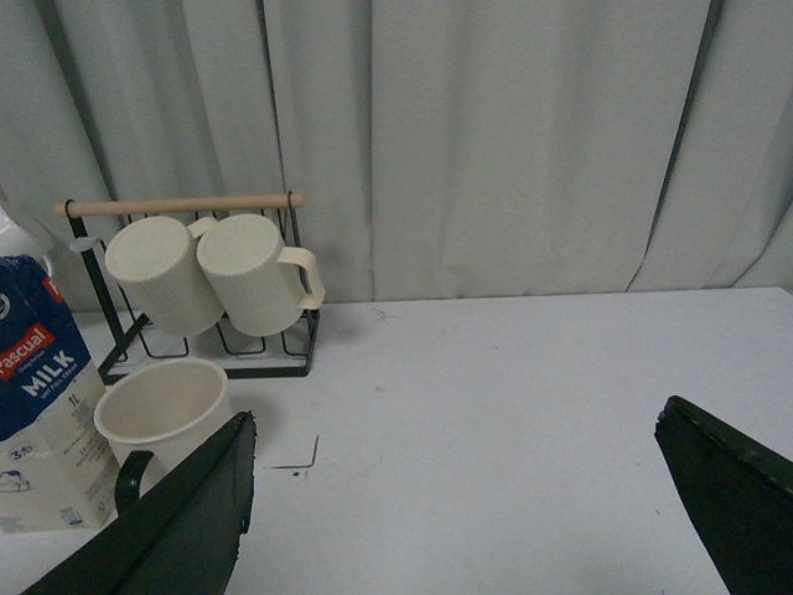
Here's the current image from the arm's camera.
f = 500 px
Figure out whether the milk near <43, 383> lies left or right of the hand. My answer: left.
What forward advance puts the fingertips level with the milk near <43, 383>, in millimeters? 173 mm in the pointing direction.
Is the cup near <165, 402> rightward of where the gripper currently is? Nope.
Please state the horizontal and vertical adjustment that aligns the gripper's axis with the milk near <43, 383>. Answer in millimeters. It's 239 mm left and 135 mm down.
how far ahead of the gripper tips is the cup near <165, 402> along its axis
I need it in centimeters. 24.2 cm forward.
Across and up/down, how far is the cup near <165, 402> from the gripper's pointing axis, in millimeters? Shift 206 mm left and 212 mm down.
